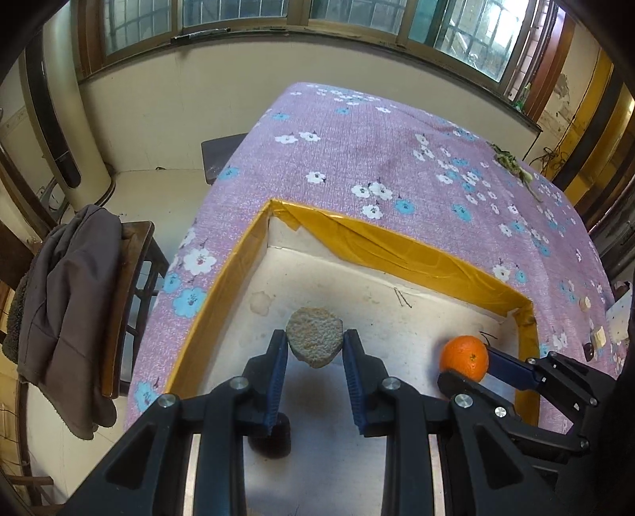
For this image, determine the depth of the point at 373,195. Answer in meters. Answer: ~0.229 meters
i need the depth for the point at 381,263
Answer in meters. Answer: ~0.164 meters
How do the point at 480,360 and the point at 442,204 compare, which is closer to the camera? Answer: the point at 480,360
